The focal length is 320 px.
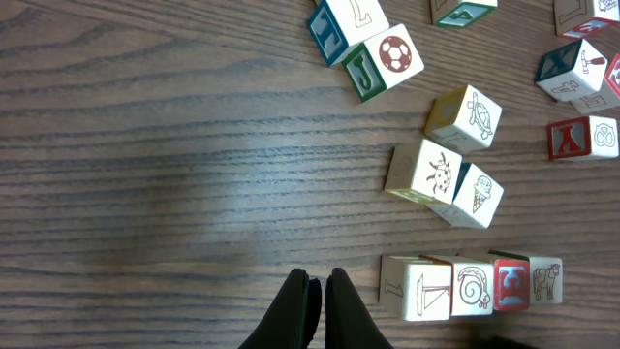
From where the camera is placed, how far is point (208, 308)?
164 millimetres

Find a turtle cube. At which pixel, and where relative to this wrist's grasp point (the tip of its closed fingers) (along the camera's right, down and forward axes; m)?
(465,116), offset (0.095, -0.069, 0.095)

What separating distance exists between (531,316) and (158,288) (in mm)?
260

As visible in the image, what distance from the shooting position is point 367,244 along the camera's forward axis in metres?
0.196

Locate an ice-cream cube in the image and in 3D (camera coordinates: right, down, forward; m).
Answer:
(477,194), at (0.100, 0.011, 0.188)

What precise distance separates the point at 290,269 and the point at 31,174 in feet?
0.440

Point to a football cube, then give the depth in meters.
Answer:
(383,60), 0.174 meters

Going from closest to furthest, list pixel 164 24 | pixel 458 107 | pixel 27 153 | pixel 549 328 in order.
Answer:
pixel 27 153 → pixel 164 24 → pixel 458 107 → pixel 549 328

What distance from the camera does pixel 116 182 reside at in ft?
0.508

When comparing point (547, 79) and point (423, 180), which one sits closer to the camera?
point (423, 180)

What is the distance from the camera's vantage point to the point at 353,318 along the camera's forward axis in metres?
0.064

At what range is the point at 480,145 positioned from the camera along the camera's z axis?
19.7 cm

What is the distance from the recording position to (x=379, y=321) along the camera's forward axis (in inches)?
7.67

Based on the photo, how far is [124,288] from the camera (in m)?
0.153

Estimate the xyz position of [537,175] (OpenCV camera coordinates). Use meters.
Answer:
(0.180, 0.000, 0.248)

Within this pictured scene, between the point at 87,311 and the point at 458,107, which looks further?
the point at 458,107

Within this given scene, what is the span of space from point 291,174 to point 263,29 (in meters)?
0.087

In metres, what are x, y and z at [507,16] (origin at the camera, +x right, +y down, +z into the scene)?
(0.158, -0.127, 0.250)

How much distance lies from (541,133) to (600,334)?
0.173 m

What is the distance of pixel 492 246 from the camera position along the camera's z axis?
228mm

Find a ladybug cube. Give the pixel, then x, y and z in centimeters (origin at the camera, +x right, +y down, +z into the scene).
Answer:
(423, 173), at (6.4, -0.1, 17.7)
